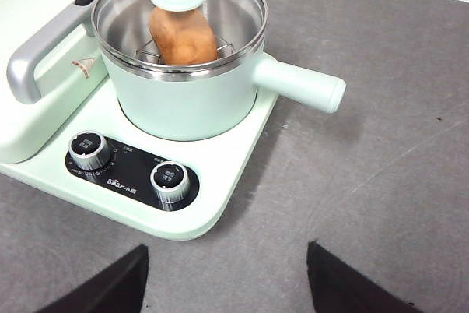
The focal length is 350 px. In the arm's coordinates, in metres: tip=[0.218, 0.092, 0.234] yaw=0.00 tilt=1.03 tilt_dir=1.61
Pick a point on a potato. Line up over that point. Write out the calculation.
Potato: at (183, 36)
Going straight down, the gripper lands: below the image
Gap right in the image ≈ -0.045 m
Gap up in the image ≈ 0.237 m
Image right, in the arm's axes = (cos(yaw), sin(yaw)) = (cos(0.00), sin(0.00)) = (1.000, 0.000)
Image up, in the arm's axes = (-sin(yaw), cos(yaw)) = (0.000, 1.000)
Move = gap right × image right + gap up × image up = -0.045 × (1.000, 0.000) + 0.237 × (0.000, 1.000) = (-0.045, 0.237) m
New position = tip + move = (0.218, 0.092) + (-0.045, 0.237) = (0.173, 0.329) m
Distance to move = √((-0.045)² + 0.237²) = 0.241 m
Lined up before the move (within 0.02 m)? 0.241 ≥ 0.02, so no
